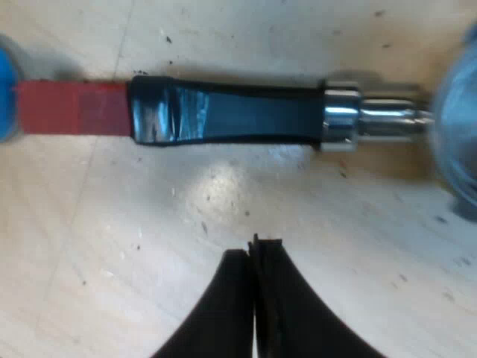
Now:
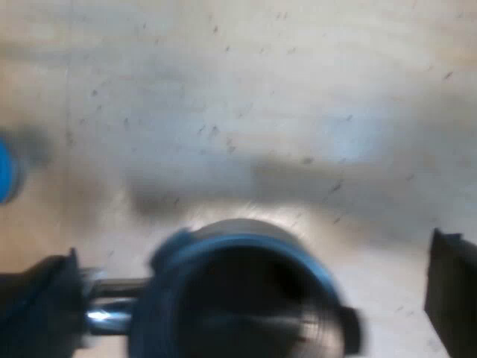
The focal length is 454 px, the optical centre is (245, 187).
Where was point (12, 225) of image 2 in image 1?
[2, 175]
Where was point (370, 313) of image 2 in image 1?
out of view
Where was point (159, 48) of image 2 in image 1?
[288, 12]
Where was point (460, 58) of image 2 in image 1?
out of view
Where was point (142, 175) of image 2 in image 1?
[210, 170]
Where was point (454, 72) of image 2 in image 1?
out of view
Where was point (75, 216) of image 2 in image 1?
[99, 191]
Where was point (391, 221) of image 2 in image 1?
out of view
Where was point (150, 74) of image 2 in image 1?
[264, 44]
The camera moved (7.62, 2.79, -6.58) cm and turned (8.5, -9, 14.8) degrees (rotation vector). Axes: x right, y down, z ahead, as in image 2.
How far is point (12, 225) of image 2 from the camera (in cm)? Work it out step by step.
Same point in image 1: (2, 175)
Lens distortion: small
With the camera's turn undone = (2, 175) rotated by (-8.5, 9, -14.8) degrees = (97, 291)
Parallax in x = 97 − 12 = 85 px
Pixels from centre = 97 − 245 = -148 px
Depth = (focal length × move right − pixels from centre × move ahead) / parallax = (454 × 7.62 − (-148) × (-6.58)) / 85 = (3459.48 − 973.84) / 85 = 2485.64 / 85 = 29.2 cm
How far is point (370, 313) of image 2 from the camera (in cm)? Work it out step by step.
Same point in image 1: out of view, so can't triangulate
Depth ≈ 22.6 cm
